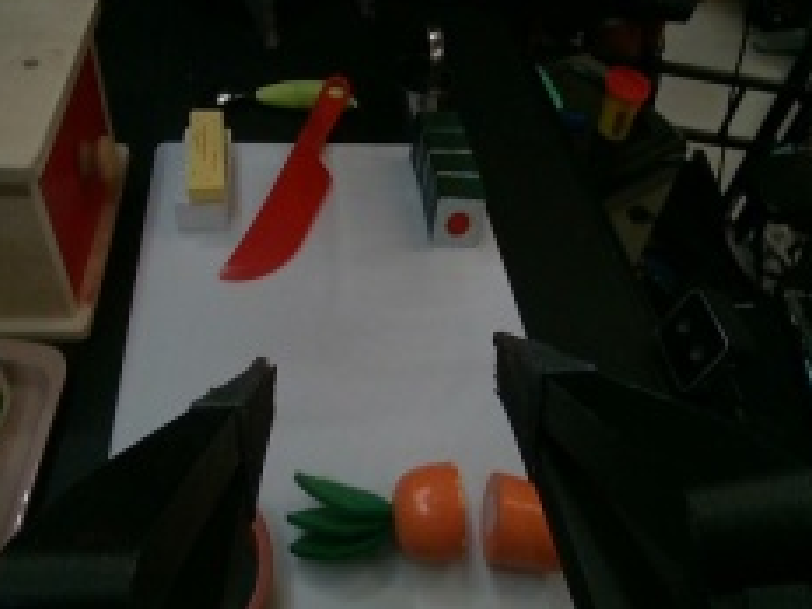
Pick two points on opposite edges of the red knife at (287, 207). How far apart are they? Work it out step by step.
Physical span ≈ 17.8 cm
Edge pixels: (250, 277), (349, 96)
Span in the image = sqrt((349 - 250)^2 + (277 - 96)^2) = 206 px
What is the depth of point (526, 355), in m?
0.13
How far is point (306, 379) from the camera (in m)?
0.35
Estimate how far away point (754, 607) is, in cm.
7.0
